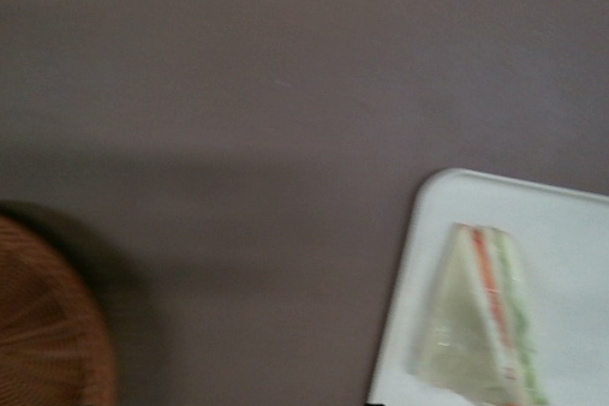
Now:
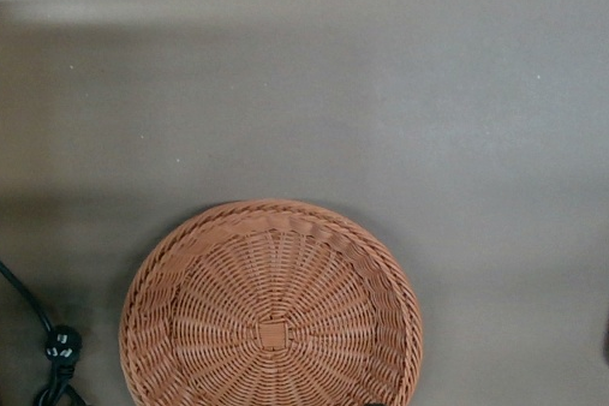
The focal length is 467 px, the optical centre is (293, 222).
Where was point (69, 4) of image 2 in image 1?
out of view
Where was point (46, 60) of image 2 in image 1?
out of view
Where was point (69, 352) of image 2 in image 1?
out of view
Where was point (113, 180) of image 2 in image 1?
out of view
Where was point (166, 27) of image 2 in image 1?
out of view
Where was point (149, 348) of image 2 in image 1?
out of view
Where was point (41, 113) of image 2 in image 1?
out of view
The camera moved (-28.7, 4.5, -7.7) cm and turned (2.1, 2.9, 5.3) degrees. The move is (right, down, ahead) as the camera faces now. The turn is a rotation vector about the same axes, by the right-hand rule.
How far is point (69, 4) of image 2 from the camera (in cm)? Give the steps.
Match in image 1: out of view, so can't triangulate
Depth by eye ~ 44.7 cm
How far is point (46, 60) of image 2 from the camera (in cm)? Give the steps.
Match in image 1: out of view, so can't triangulate
Depth by eye ~ 45.5 cm
